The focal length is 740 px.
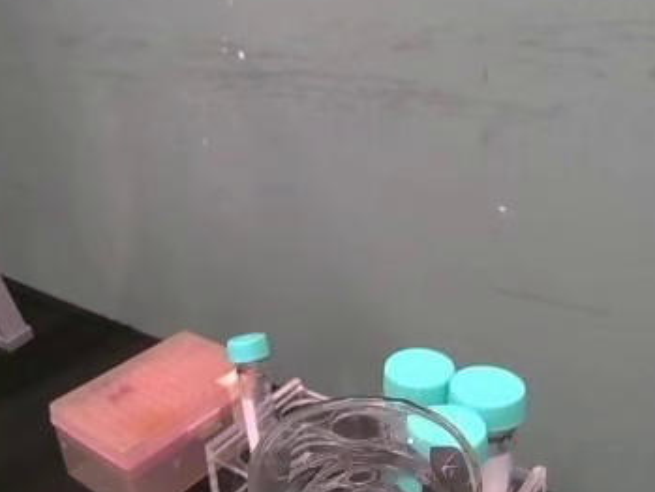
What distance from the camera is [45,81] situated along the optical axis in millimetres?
1123

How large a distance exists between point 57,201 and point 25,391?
2.325ft

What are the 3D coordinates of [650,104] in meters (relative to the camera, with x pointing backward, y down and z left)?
(-0.599, -0.115, -0.261)

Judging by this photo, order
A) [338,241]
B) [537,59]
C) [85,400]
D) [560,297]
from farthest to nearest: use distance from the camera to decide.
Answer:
[338,241]
[560,297]
[537,59]
[85,400]

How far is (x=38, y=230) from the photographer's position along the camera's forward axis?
1.311 m

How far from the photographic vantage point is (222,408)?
0.475m

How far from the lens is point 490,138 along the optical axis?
2.282ft

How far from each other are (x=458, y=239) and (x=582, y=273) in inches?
5.02

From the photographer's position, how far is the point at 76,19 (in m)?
1.018

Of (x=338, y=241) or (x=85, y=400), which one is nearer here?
(x=85, y=400)

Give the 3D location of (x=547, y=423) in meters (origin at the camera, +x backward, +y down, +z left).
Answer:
(-0.779, 0.183, -0.227)

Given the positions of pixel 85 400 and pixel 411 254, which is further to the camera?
pixel 411 254

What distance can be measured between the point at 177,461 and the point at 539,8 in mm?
462

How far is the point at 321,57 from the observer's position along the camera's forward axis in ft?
2.555

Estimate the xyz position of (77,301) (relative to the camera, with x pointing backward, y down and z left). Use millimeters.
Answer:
(-1316, 99, 448)

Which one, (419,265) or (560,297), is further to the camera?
(419,265)

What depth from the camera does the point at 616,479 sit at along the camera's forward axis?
75.3 cm

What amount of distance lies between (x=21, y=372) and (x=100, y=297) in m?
0.661

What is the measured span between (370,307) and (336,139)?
0.659 feet

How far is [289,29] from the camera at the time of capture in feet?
2.596

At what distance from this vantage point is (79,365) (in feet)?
2.026

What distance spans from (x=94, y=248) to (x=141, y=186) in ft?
0.688

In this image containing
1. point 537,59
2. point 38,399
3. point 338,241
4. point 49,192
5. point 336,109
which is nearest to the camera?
point 38,399
